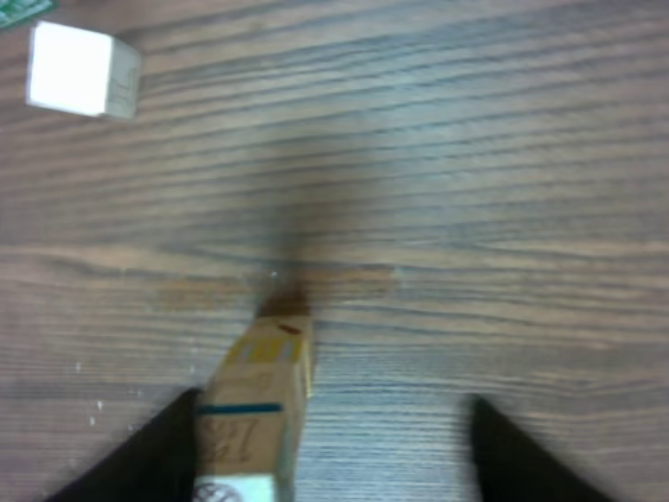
<question>Camera-to-spot at pixel <388, 232> range? Report lengths in centimetres. Format: JSON</question>
<answer>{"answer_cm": 22.0}</answer>
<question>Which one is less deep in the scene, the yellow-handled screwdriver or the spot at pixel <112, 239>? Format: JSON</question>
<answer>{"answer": null}</answer>
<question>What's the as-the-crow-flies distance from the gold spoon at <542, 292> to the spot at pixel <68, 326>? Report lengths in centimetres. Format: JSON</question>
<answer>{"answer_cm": null}</answer>
<question>How far is it from the spot at pixel <343, 81> over to the tower at <257, 410>? Report lengths in centimetres. Format: JSON</question>
<answer>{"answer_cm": 14.8}</answer>
